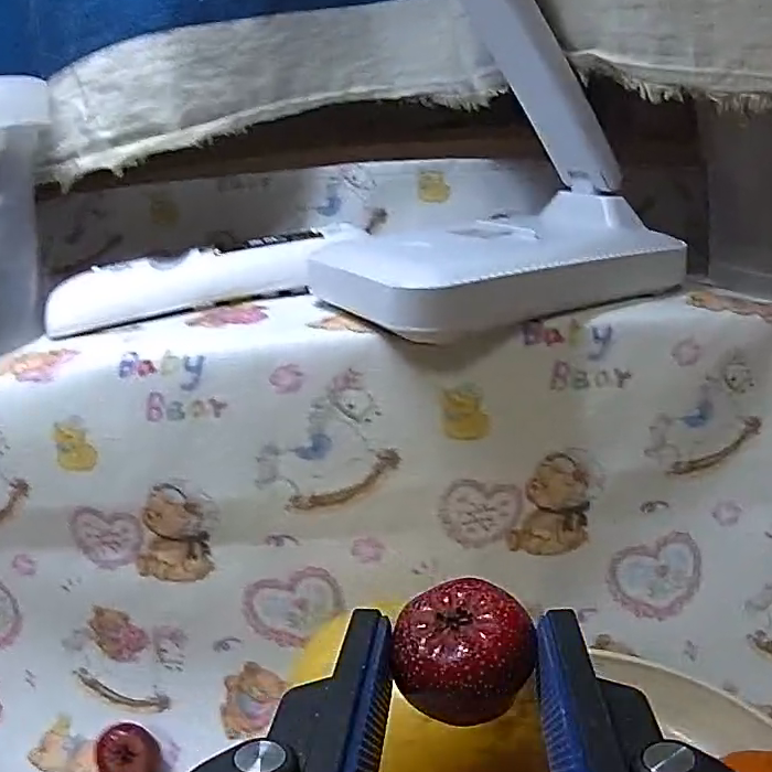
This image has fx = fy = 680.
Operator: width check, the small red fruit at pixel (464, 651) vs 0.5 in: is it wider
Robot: Yes
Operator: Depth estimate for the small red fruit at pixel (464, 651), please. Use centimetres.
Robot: The small red fruit at pixel (464, 651) sits about 11.3 cm away.
